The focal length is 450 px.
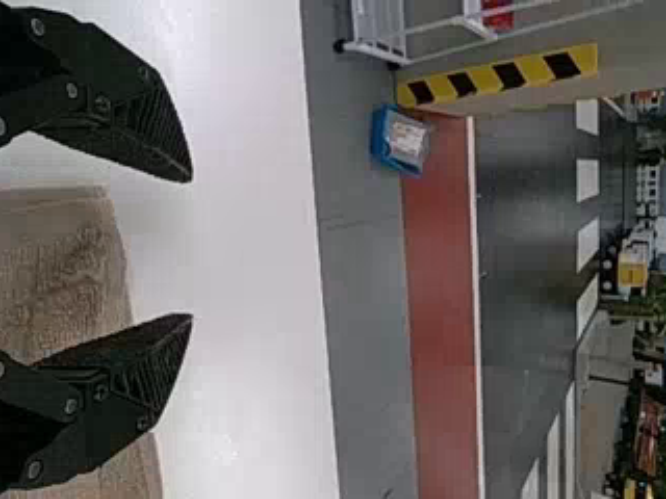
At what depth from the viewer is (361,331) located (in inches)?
71.58

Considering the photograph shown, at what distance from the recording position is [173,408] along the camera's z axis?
261 mm

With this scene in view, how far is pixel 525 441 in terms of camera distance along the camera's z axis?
397.7 centimetres

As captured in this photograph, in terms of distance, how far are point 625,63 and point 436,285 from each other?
130.5cm

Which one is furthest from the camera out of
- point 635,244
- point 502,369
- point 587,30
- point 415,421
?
point 635,244

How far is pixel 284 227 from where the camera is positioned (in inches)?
12.74

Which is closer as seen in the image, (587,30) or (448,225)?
(587,30)

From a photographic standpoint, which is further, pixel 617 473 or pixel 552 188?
pixel 617 473

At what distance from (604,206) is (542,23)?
301.71 inches

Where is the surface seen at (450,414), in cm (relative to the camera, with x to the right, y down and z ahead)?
(68.5, 96.3, 259.1)

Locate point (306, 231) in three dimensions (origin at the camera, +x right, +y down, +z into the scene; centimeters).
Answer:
(-1.9, -1.3, 34.1)

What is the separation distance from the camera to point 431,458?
7.863ft

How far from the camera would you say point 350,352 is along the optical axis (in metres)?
1.77

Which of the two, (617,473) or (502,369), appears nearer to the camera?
(502,369)

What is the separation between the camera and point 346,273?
1.73 metres

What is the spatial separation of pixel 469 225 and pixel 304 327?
2.56 m

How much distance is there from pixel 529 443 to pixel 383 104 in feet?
11.83

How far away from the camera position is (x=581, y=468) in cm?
623.3

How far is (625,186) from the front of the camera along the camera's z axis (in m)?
10.48

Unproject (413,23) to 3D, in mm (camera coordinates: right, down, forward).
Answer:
(336, -945, 1860)

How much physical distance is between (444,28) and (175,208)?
1800mm

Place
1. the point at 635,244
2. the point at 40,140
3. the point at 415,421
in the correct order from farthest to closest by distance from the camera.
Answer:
the point at 635,244 > the point at 415,421 > the point at 40,140

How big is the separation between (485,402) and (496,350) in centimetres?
38.8
